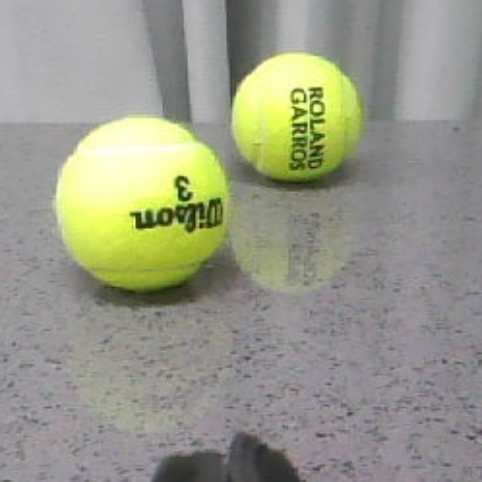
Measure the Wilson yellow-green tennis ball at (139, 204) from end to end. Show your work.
Actual span ≈ 6.6 cm
Opposite edges: (80, 264), (202, 142)
Apparent span = √((202 − 80)² + (264 − 142)²) = 173 px
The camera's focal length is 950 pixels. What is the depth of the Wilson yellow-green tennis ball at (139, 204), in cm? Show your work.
Distance from the camera = focal length × actual span ÷ apparent span = 950 × 6.6 ÷ 173 = 36.2 cm
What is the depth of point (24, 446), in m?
0.28
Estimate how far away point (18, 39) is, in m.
0.62
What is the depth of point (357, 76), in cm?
65.0
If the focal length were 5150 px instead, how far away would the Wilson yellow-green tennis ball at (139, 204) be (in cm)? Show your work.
Distance from the camera = focal length × actual span ÷ apparent span = 5150 × 6.6 ÷ 173 = 196.5 cm
